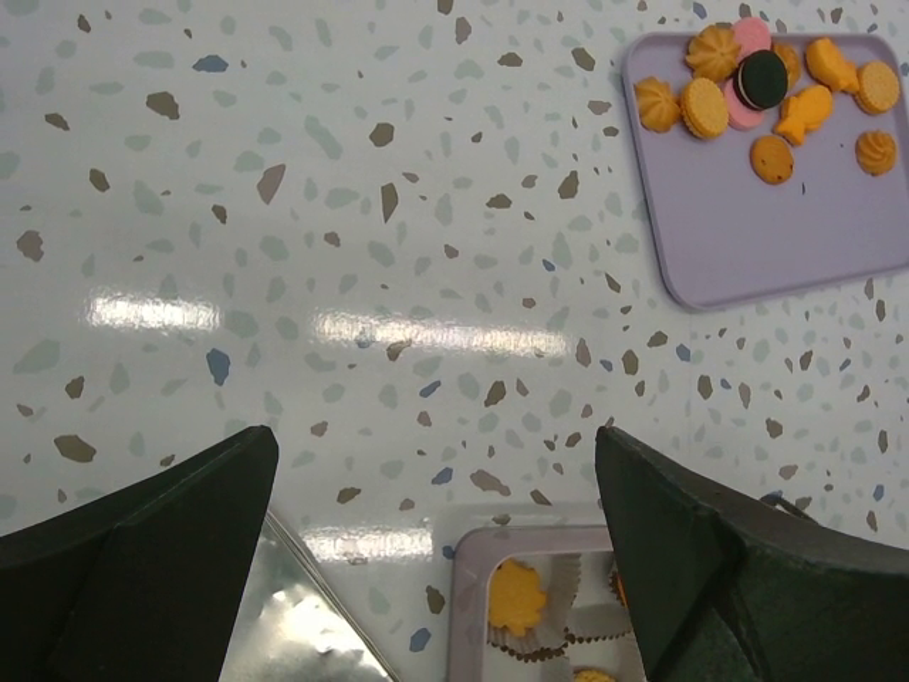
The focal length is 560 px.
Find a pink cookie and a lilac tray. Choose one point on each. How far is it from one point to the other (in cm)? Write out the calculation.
Pink cookie: pixel (743, 120), depth ≈ 45.4 cm
Lilac tray: pixel (740, 240), depth ≈ 45.3 cm
Offset across the image ≈ 10.1 cm
Depth offset = 45.4 - 45.3 = 0.1 cm
Total distance = √(offset across the image² + depth offset²) = √(10.1² + 0.1²) = 10.1 cm
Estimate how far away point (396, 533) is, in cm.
35.1
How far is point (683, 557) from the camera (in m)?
0.092
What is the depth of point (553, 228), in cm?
40.2
